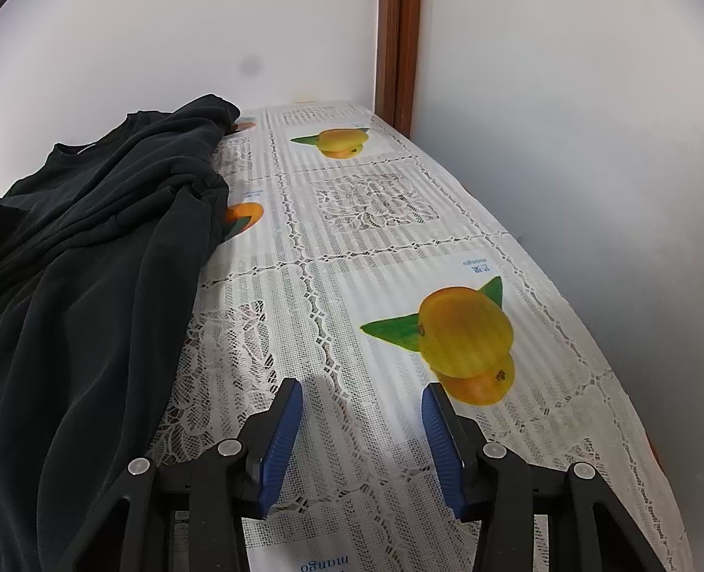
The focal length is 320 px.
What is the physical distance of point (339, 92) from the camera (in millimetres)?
479

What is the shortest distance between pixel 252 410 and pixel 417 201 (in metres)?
0.194

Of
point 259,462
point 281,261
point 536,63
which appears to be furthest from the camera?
point 536,63

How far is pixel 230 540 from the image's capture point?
4.3 centimetres

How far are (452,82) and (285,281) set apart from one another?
0.373 meters

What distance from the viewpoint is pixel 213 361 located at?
136 mm

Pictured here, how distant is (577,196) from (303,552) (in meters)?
0.325

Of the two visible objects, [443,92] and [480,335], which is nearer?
[480,335]

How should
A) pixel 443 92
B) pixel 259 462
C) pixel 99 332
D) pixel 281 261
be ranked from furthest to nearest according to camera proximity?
pixel 443 92, pixel 281 261, pixel 99 332, pixel 259 462

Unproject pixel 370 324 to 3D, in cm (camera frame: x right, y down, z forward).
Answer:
(0.9, 1.9, 15.4)

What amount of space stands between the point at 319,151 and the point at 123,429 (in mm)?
300

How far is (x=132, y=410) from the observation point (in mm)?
100

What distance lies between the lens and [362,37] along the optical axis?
1.345ft

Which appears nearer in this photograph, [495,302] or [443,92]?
[495,302]

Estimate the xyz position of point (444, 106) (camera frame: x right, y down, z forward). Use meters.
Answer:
(0.128, -0.258, 0.387)

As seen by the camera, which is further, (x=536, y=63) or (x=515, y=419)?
(x=536, y=63)

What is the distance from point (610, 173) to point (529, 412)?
0.715 feet

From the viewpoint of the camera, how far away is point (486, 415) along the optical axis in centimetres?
12.2

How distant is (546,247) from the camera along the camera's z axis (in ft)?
0.927

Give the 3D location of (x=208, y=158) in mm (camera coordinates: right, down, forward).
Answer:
(-140, -127, 270)

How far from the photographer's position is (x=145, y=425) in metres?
0.102

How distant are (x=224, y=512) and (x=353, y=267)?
15.0 cm

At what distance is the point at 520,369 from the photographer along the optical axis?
0.138 meters
